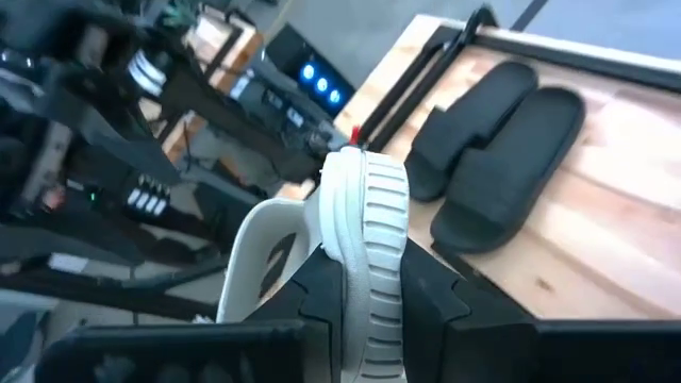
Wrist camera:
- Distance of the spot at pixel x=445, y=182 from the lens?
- 52.6 cm.
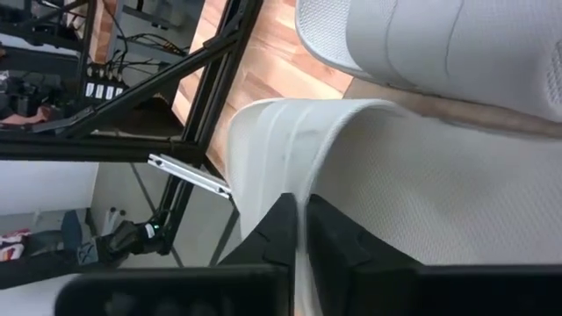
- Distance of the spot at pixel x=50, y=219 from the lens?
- 346.1 cm.
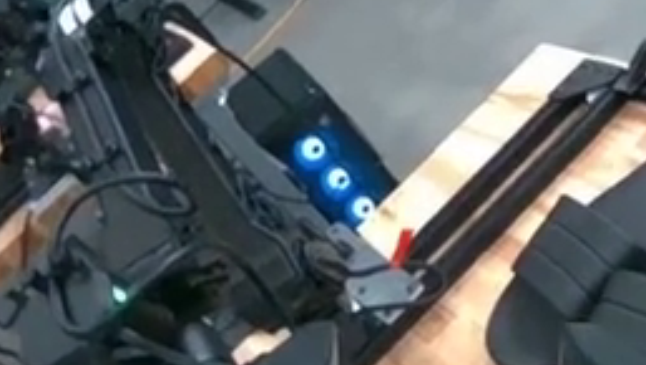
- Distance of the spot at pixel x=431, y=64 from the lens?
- 309.4 cm.
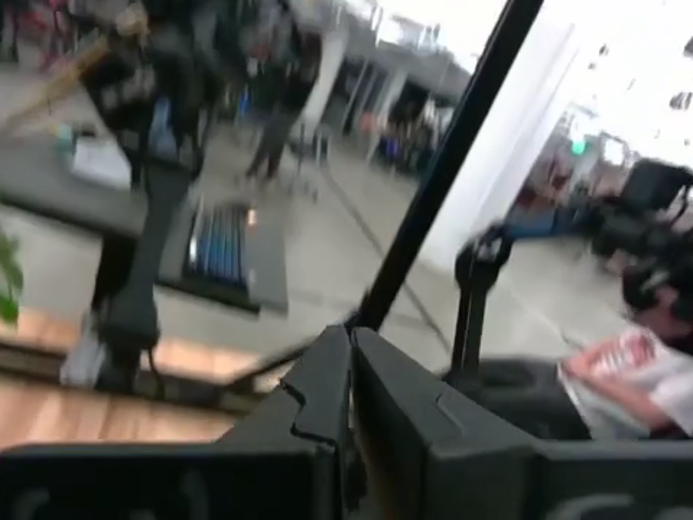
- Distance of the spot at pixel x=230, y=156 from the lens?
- 415.0 cm.
